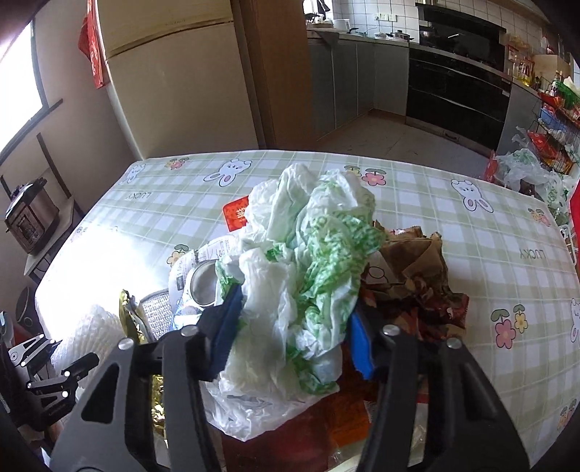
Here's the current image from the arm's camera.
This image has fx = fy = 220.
**Question:** Is the brown wooden pillar @ <279, 73> in excess of 40 cm from the lens?
[A] No
[B] Yes
**Answer:** [B]

**Question:** What's the depth of the cream refrigerator @ <174, 69> in this frame?
[A] 102.3 cm
[B] 48.6 cm
**Answer:** [B]

**Question:** How far off is the spot at pixel <210, 191> from whoever took this picture?
[A] 24.7 cm
[B] 61.0 cm
[C] 38.8 cm
**Answer:** [C]

**Question:** For this photo, is the white-and-green plastic bag @ <308, 261> or the spot at pixel <189, 177> closer to the camera?
[A] the spot at pixel <189, 177>
[B] the white-and-green plastic bag @ <308, 261>
**Answer:** [B]

